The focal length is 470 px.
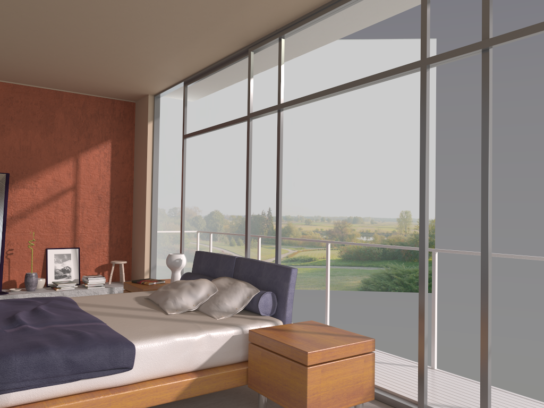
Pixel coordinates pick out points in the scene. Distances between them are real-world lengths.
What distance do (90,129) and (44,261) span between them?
2072 mm

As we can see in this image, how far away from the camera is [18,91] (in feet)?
21.8

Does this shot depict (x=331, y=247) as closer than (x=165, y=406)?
No

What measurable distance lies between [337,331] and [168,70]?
4163mm

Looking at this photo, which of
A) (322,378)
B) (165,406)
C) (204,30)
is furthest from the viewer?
(204,30)

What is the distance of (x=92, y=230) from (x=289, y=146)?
688 inches

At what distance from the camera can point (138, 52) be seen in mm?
5318

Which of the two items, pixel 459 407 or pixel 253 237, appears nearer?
pixel 459 407

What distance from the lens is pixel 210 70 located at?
582cm

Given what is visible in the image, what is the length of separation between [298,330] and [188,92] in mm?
4770

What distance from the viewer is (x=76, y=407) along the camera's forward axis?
8.49ft

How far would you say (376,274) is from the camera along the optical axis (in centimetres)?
2348

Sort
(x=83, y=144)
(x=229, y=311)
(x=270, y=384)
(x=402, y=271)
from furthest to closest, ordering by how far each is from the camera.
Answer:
(x=402, y=271)
(x=83, y=144)
(x=229, y=311)
(x=270, y=384)

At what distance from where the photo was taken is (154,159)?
7172mm

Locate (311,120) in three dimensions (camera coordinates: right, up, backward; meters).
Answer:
(2.01, 4.22, -23.92)

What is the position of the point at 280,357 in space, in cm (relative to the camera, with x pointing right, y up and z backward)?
(5, -95, -290)

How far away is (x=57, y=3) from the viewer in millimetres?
4094

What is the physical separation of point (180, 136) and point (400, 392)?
73.1 feet

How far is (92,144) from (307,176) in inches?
680

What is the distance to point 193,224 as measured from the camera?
2423 cm

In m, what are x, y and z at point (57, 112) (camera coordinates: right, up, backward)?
(-3.17, 1.34, -6.94)

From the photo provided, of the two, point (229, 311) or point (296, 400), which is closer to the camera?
point (296, 400)

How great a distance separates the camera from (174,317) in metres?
3.53
